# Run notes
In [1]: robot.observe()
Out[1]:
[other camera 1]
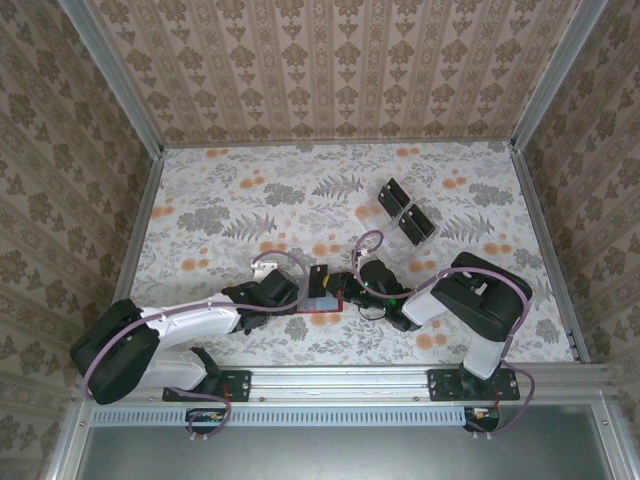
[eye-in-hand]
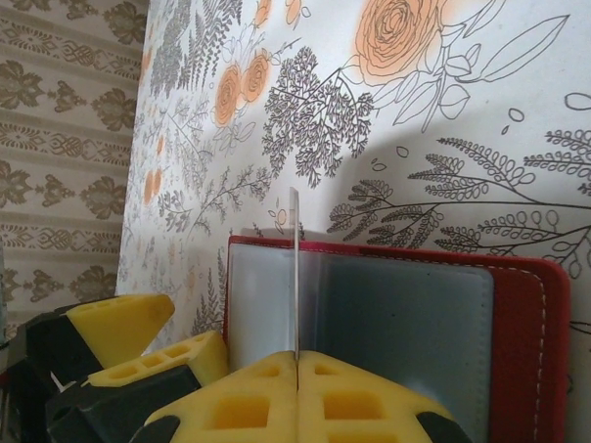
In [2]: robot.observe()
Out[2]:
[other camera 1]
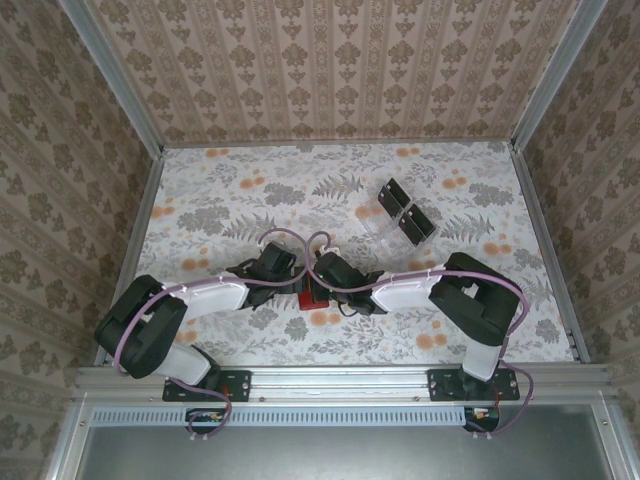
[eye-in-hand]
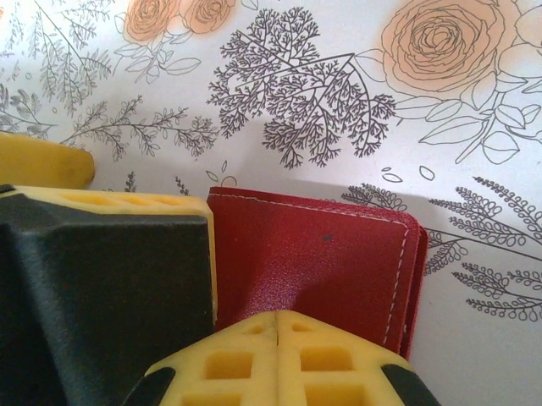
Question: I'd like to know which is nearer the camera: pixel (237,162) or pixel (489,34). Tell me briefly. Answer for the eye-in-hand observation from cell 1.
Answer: Depth-wise, of pixel (237,162) and pixel (489,34), the nearer is pixel (489,34).

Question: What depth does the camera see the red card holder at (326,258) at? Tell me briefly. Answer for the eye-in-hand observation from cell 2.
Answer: From the lens, the red card holder at (326,258) is about 8.8 cm away.

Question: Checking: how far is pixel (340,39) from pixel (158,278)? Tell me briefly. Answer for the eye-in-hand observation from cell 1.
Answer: Measured point to point, pixel (340,39) and pixel (158,278) are 27.7 cm apart.

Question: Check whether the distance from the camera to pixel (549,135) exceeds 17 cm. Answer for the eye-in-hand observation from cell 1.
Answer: No.

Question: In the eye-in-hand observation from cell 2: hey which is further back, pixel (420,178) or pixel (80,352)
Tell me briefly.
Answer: Of the two, pixel (420,178) and pixel (80,352), the farther is pixel (420,178).

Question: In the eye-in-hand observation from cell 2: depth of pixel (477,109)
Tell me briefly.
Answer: Pixel (477,109) sits 9.1 cm from the camera.

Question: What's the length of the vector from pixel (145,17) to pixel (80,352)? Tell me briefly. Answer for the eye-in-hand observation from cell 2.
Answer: The distance of pixel (145,17) from pixel (80,352) is about 15.2 cm.

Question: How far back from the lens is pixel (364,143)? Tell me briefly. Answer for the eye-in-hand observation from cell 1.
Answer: The distance from the camera to pixel (364,143) is 13.4 cm.

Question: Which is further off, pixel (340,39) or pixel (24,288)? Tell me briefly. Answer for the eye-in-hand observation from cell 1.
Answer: Seen from the camera, of pixel (340,39) and pixel (24,288) the further one is pixel (24,288).

